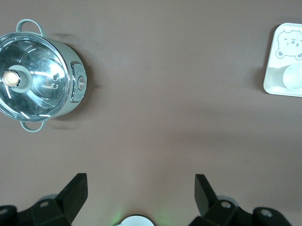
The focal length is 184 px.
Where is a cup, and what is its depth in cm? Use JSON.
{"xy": [293, 77], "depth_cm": 50.9}
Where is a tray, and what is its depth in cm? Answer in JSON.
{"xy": [269, 86], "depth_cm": 59.8}
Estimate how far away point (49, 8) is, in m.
0.585
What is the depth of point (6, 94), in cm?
51.4
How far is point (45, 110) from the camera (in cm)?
54.3
